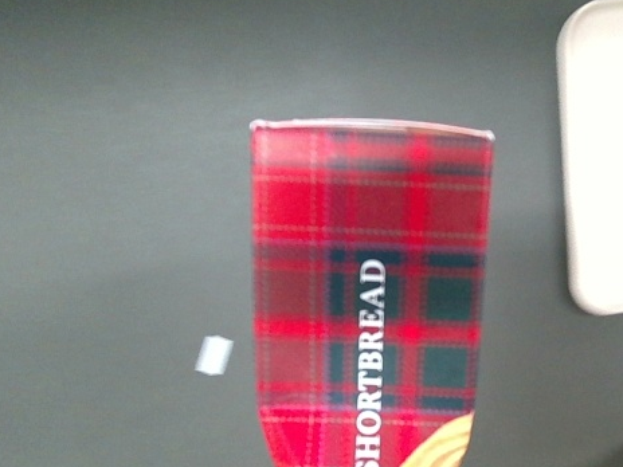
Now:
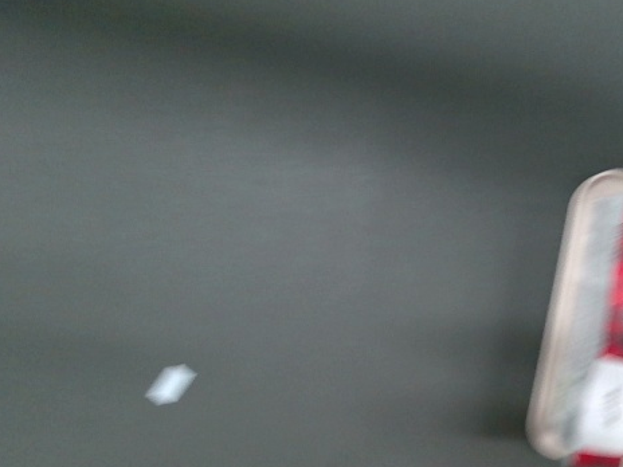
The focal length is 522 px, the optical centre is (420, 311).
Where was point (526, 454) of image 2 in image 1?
[577, 319]
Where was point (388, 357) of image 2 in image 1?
hidden
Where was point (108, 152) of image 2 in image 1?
[74, 138]
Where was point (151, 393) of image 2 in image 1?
[200, 366]
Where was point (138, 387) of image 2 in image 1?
[187, 363]
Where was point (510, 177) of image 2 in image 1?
[490, 41]
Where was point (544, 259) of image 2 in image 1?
[546, 118]
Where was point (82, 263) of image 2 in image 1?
[90, 260]
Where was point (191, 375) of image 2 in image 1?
[233, 337]
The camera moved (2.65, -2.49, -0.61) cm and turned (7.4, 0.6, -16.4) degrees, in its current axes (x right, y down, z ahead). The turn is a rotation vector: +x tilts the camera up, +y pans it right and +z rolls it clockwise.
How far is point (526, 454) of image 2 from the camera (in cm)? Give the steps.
Same point in image 1: (577, 319)
Lens distortion: small
Without the rotation = (577, 319) rotated by (-7.4, -0.6, 16.4) degrees = (555, 430)
Parallax in x = 555 - 526 = 29 px
Pixels from centre = 555 - 420 = 135 px
Depth = (focal length × move right - pixels from centre × move ahead) / parallax = (522 × 2.65 - 135 × (-0.61)) / 29 = (1383.3 - (-82.35)) / 29 = 1465.65 / 29 = 50.5 cm
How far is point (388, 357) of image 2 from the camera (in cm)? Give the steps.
Same point in image 1: hidden, so can't triangulate
Depth ≈ 48.8 cm
